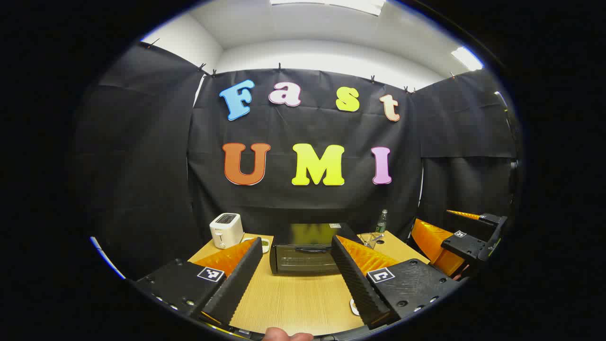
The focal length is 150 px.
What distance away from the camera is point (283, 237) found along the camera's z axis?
1.548 ft

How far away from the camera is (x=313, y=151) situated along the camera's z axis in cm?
91.4

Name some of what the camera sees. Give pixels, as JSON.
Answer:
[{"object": "clear bottle", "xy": [381, 221]}, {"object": "wire rack", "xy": [369, 237]}, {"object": "wooden tabletop", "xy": [298, 298]}, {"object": "small white dish", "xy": [265, 244]}]

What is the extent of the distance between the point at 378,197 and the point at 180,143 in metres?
1.306

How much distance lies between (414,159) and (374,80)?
814mm

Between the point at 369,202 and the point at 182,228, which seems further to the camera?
the point at 369,202

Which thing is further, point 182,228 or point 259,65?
point 259,65

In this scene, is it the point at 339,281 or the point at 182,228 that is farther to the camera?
the point at 182,228

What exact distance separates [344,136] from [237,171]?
2.359ft

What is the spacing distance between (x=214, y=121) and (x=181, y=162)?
14.24 inches

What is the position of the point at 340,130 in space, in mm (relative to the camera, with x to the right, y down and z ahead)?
(252, -325, 925)

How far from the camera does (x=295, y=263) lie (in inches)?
17.30

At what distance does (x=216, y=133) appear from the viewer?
82.0cm

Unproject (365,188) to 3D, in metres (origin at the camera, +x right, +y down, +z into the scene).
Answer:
(0.415, 0.105, 0.919)

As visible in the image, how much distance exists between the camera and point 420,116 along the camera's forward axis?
0.821m

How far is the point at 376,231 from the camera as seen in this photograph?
70.9 centimetres

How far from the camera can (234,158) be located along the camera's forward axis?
2.821 feet

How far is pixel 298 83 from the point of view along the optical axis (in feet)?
2.963
